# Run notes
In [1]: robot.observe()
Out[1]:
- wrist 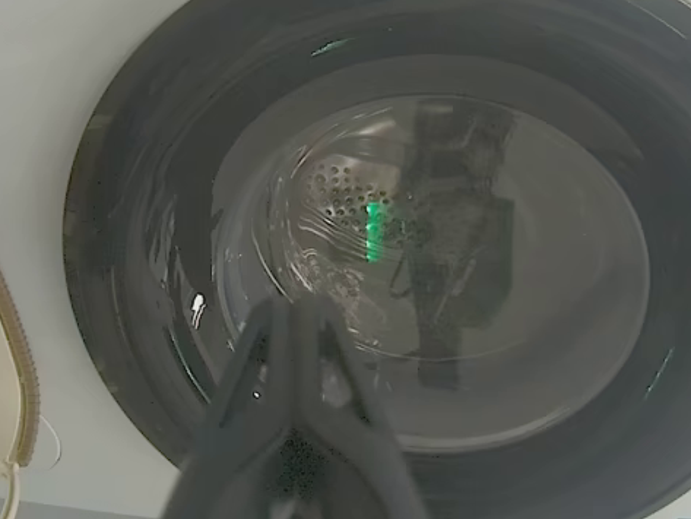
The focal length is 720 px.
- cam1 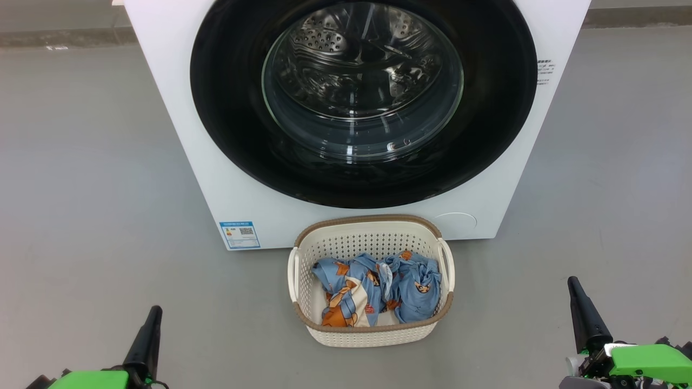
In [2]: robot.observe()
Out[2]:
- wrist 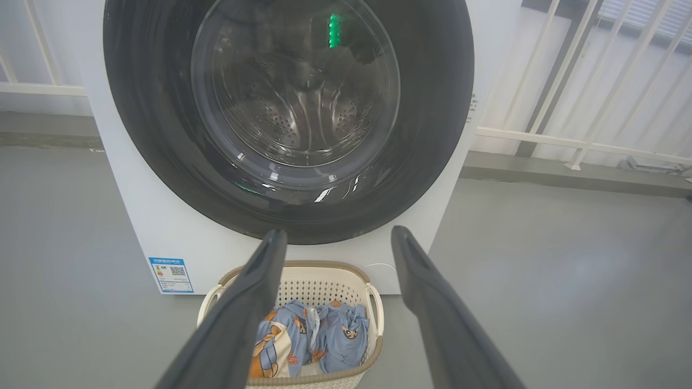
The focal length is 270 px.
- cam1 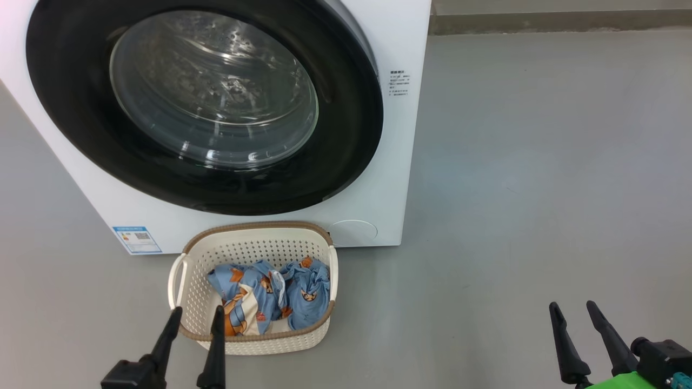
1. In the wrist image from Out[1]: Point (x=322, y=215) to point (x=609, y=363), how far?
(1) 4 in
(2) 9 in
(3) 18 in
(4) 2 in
2
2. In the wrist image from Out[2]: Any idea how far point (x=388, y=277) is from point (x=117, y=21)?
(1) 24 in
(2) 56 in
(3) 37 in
1
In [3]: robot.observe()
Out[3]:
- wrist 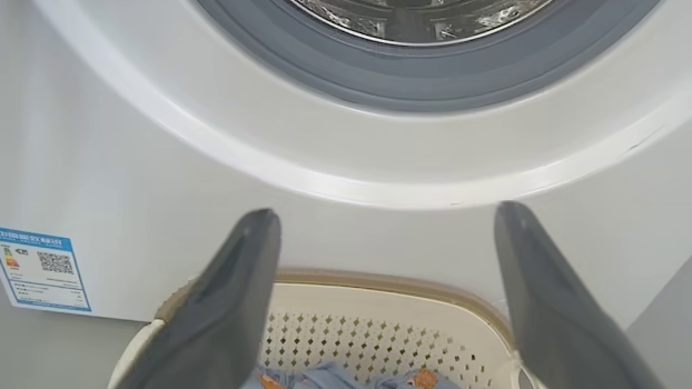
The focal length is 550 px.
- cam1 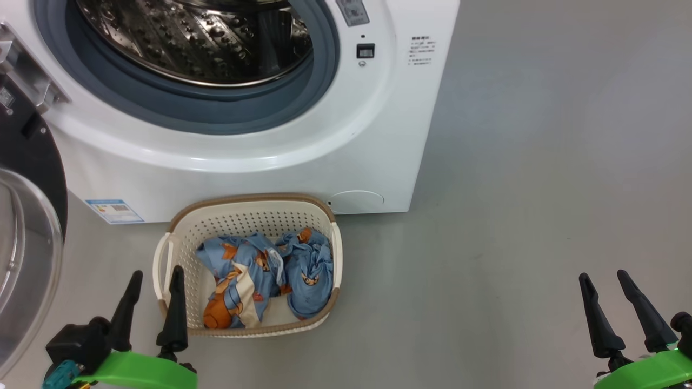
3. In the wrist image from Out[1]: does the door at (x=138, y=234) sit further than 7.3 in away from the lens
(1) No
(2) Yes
2
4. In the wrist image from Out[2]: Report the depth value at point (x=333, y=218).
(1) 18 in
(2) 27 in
1
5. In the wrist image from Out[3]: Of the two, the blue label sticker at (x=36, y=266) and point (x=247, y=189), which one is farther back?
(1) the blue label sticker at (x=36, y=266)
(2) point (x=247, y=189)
1
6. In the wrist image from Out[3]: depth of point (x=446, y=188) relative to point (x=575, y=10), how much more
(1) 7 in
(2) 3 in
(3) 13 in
2
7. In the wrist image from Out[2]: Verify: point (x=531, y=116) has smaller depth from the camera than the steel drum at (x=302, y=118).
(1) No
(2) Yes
1
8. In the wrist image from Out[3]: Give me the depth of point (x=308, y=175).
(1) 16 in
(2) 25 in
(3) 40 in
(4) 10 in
1
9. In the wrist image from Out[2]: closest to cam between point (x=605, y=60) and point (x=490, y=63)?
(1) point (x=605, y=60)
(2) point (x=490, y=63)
2
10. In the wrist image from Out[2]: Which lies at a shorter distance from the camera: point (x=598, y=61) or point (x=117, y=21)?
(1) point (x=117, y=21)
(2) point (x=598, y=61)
1
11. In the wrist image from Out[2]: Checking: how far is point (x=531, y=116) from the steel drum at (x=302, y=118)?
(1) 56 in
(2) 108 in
1
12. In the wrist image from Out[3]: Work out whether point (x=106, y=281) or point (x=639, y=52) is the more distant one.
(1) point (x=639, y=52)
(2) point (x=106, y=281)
2
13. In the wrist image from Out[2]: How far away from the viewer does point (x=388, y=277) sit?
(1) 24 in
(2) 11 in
1
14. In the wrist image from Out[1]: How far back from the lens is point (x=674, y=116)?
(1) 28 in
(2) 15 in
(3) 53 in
2
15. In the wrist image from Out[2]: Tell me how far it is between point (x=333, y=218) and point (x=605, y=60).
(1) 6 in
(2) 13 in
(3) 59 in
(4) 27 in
3
